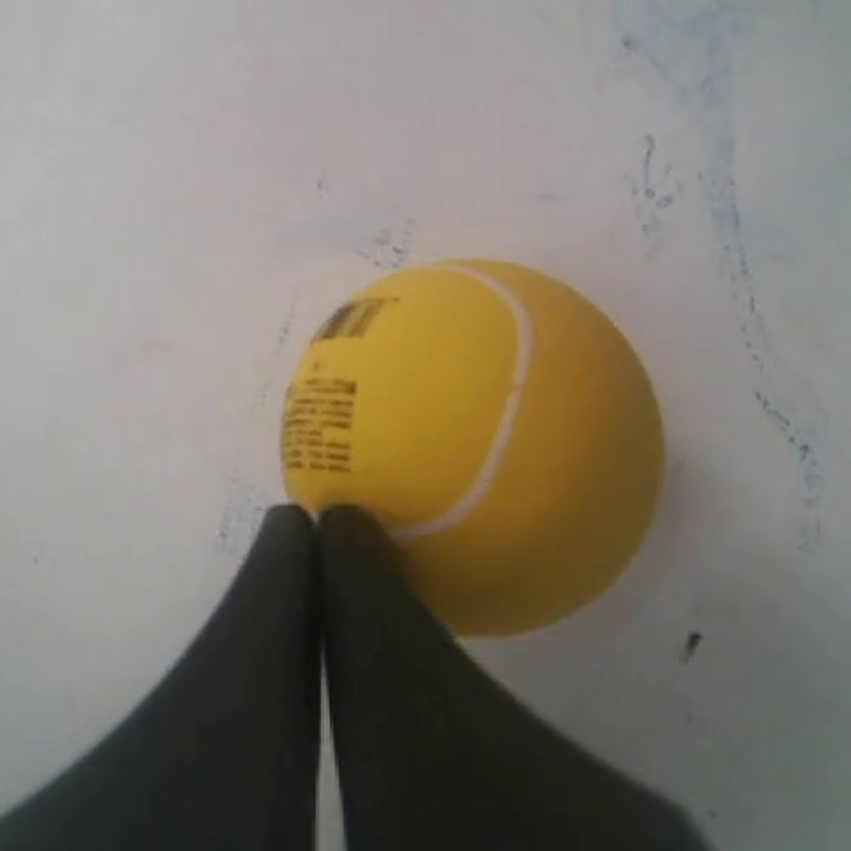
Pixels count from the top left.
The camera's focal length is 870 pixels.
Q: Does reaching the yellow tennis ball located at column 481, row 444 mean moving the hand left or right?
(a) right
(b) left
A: (a) right
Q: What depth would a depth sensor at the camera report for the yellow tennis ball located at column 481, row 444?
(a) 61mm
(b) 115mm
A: (b) 115mm
